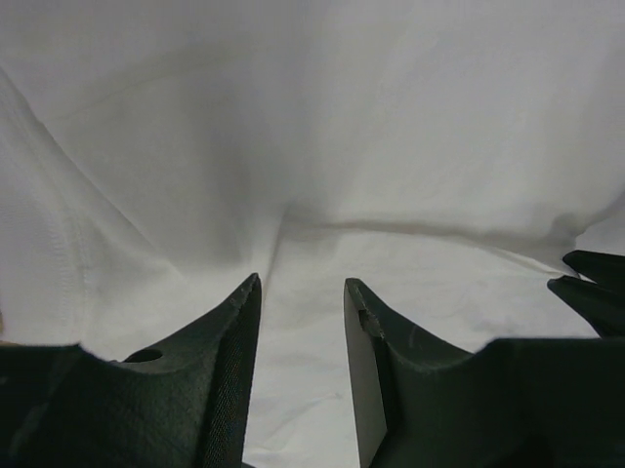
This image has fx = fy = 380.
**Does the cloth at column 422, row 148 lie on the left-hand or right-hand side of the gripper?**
right

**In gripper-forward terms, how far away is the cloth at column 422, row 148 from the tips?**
42mm

